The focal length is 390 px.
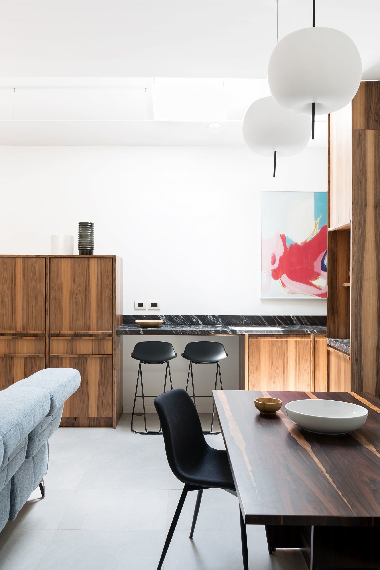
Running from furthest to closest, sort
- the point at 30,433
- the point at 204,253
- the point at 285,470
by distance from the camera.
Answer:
the point at 204,253 > the point at 30,433 > the point at 285,470

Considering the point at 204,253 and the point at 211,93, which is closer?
the point at 211,93

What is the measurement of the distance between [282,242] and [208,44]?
239 centimetres

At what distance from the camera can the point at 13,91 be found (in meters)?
3.76

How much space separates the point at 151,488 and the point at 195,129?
3.23m

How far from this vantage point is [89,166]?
4445 millimetres

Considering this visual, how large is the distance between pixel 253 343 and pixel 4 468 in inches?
104

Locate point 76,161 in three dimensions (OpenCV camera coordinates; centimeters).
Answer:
(-128, -139, 444)

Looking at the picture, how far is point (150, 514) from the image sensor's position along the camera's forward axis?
2334 millimetres

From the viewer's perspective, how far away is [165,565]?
1.89 m

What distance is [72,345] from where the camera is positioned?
152 inches

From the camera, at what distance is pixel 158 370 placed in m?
4.45

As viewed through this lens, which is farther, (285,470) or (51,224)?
(51,224)

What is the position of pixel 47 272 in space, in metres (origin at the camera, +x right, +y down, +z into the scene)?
(-1.38, -0.12, 3.84)

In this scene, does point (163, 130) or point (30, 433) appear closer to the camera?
point (30, 433)

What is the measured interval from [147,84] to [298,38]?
8.77ft

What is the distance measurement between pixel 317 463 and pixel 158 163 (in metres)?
3.82

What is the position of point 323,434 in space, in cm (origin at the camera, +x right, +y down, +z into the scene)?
(52, 58, 153)

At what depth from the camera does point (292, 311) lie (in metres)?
4.47

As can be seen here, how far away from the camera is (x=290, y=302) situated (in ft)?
14.7

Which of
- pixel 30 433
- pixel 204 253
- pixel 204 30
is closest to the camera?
pixel 30 433

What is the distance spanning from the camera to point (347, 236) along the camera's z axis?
3256 millimetres

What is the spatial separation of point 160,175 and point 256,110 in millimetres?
2834
